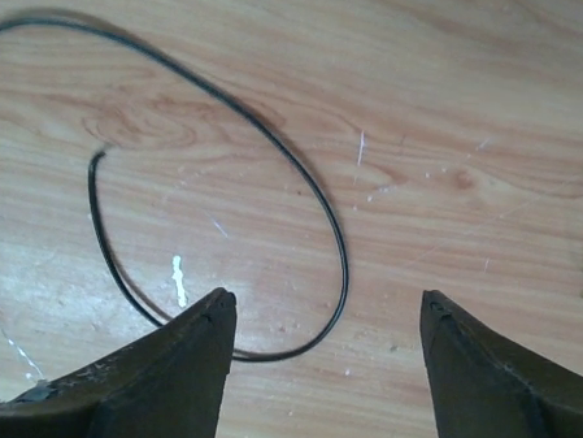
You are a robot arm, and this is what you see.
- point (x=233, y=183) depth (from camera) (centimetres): 22.1
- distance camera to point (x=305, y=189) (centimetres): 22.0
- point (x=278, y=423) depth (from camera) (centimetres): 26.4
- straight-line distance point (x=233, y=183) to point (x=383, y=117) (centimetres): 7.0
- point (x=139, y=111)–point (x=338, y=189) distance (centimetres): 8.8
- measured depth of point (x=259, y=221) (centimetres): 22.6
